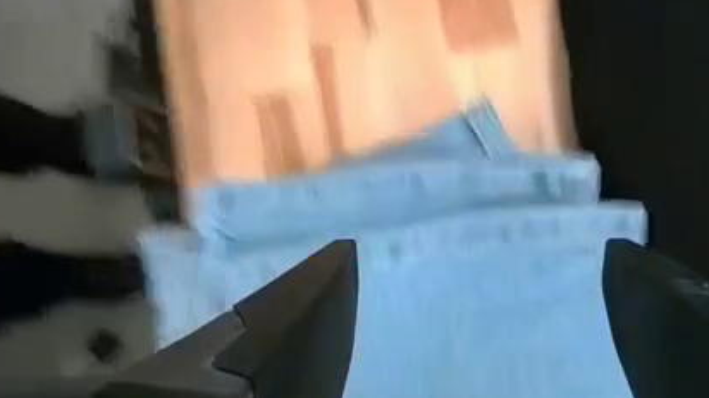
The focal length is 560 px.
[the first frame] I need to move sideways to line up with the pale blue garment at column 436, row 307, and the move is 0.3 centimeters to the left.
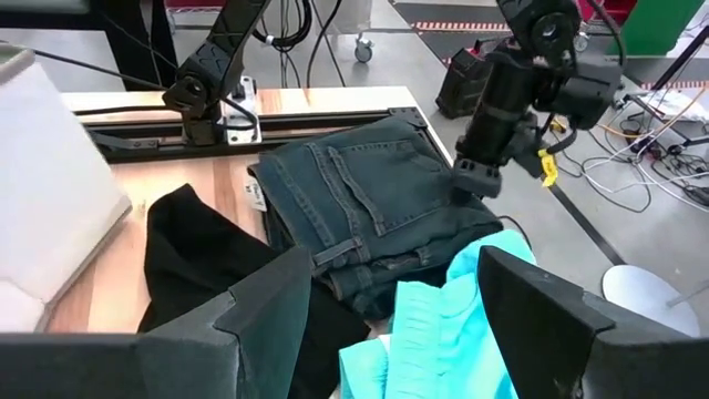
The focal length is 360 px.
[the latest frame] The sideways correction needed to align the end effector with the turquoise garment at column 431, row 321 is 6.3 centimeters to the right.
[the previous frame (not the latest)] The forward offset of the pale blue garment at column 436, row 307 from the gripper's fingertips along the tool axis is 17.1 centimeters.
